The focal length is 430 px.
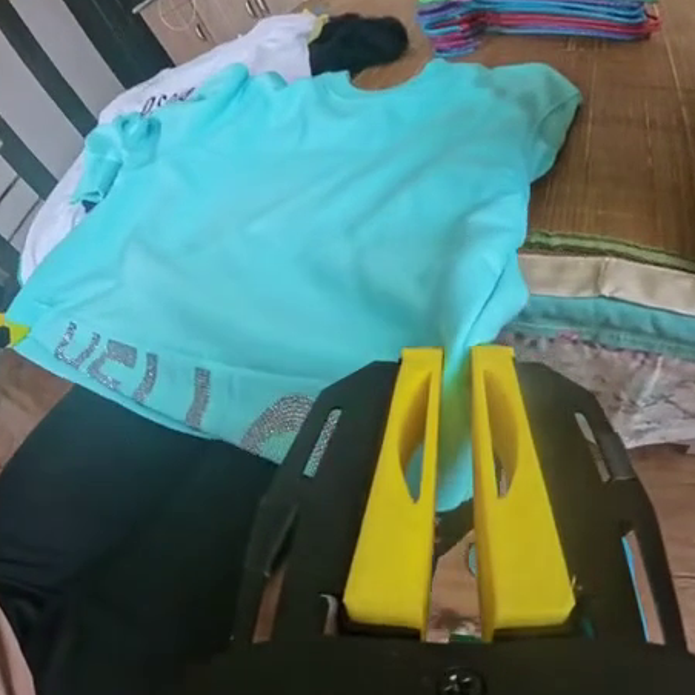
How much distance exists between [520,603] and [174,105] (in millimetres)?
853

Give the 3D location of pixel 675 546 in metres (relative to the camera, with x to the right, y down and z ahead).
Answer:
(0.602, 0.393, 0.599)

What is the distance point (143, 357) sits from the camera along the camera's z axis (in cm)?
43.4

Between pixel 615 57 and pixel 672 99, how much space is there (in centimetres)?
15.2

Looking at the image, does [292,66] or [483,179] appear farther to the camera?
[292,66]

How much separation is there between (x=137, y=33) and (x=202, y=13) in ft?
3.893

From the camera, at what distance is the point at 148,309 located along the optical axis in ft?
1.559

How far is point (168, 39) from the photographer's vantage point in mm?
2296

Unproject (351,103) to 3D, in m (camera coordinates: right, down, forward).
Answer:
(-0.010, -0.355, 0.580)

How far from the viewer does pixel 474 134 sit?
1.237 ft

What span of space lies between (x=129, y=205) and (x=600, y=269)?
0.626 m

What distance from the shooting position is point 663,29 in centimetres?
46.9

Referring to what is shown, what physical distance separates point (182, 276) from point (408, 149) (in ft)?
0.959

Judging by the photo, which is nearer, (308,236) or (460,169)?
(460,169)

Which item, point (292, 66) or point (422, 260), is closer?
point (422, 260)

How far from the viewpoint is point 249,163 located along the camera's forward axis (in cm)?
60.2

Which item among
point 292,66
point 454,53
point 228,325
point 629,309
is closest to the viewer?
point 629,309

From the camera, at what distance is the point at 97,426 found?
422mm

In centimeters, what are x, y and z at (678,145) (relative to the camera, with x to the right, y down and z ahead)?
(34.3, -22.6, 33.7)

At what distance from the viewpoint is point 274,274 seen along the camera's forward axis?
43.1 centimetres

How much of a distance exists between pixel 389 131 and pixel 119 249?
1.322 ft

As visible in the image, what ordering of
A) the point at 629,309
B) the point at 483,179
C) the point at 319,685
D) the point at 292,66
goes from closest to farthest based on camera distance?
the point at 319,685 < the point at 629,309 < the point at 483,179 < the point at 292,66

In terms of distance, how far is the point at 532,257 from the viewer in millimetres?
341
